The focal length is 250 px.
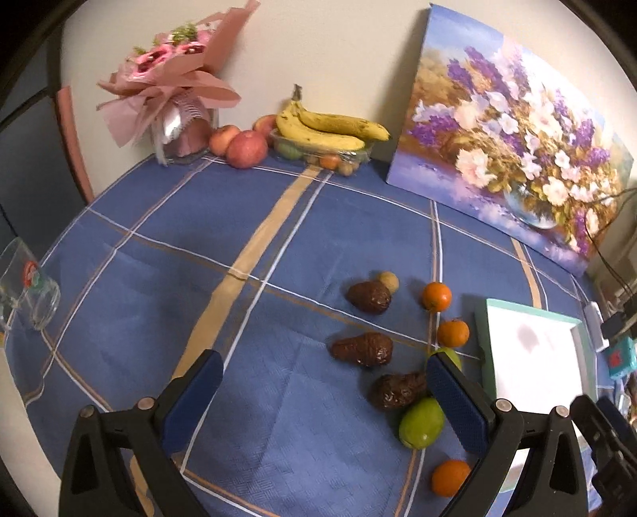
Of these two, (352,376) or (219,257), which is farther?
(219,257)

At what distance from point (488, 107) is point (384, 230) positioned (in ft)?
1.017

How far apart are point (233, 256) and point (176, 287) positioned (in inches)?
3.07

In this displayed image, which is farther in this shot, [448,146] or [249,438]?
[448,146]

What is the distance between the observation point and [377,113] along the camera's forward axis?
15.78 inches

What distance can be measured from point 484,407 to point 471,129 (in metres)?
0.444

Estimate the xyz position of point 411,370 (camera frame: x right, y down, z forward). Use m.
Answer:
(0.090, 0.092, 0.223)

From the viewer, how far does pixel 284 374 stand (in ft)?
0.679

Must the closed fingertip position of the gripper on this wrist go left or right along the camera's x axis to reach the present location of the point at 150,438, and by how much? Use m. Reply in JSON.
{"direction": "left", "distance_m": 0.049}

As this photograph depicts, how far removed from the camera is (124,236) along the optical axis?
0.903 feet

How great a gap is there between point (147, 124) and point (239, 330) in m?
0.362

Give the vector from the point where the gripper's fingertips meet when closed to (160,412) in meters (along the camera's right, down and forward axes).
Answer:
(-0.052, 0.008, -0.073)

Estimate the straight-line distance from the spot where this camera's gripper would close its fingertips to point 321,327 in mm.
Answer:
110

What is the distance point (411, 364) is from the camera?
0.227m

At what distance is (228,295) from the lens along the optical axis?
0.808 ft

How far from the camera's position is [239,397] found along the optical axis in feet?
0.617

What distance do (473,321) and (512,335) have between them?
75mm

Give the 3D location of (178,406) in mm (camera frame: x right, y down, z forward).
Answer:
(-48, 43, 64)

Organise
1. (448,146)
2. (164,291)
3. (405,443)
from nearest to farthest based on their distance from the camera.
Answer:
(405,443) → (164,291) → (448,146)

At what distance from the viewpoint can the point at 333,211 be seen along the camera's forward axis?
34.6 cm

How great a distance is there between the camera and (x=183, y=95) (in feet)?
0.877

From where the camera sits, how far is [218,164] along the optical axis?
40.5 cm

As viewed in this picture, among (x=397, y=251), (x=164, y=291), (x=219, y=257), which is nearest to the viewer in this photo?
(x=164, y=291)

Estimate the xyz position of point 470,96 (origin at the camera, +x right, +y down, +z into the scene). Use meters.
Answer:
(0.252, -0.313, 0.269)

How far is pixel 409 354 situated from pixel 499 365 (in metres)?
0.131

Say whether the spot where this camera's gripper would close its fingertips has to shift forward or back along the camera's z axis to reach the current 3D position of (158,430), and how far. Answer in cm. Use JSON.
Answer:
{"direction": "back", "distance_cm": 7.8}
